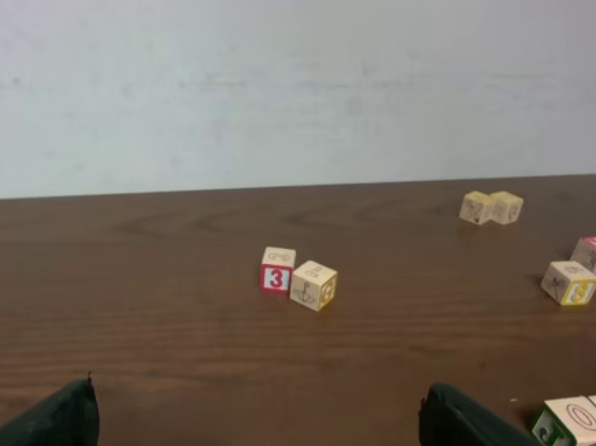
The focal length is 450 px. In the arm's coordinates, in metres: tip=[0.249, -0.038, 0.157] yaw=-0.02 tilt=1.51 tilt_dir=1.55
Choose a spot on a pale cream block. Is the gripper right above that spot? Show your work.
Pale cream block: pixel (573, 430)
Where the gripper would land: below the image
Offset right in the image ≈ 0.191 m
Offset up in the image ≈ 0.108 m
Image right, in the arm's axes = (cos(yaw), sin(yaw)) = (cos(-0.02), sin(-0.02)) = (1.000, -0.020)
Image up, in the arm's axes = (-sin(yaw), cos(yaw)) = (0.020, 1.000)
Move = offset right * image right + offset up * image up = 0.191 * (1.000, -0.020) + 0.108 * (0.020, 1.000) = (0.193, 0.104) m
Target = tip + move = (0.249, -0.038) + (0.193, 0.104) = (0.442, 0.066) m
Distance to move = sqrt(0.193^2 + 0.104^2) = 0.219 m
Lined up (within 0.02 m)? 0.219 >= 0.02, so no
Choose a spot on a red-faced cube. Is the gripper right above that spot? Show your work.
Red-faced cube: pixel (277, 264)
Where the gripper would land: below the image
Offset right in the image ≈ 0.020 m
Offset up in the image ≈ 0.277 m
Image right, in the arm's axes = (cos(yaw), sin(yaw)) = (cos(-0.02), sin(-0.02)) = (1.000, -0.020)
Image up, in the arm's axes = (-sin(yaw), cos(yaw)) = (0.020, 1.000)
Move = offset right * image right + offset up * image up = 0.020 * (1.000, -0.020) + 0.277 * (0.020, 1.000) = (0.026, 0.277) m
Target = tip + move = (0.249, -0.038) + (0.026, 0.277) = (0.275, 0.239) m
Distance to move = sqrt(0.026^2 + 0.277^2) = 0.278 m
Lined up (within 0.02 m)? 0.278 >= 0.02, so no
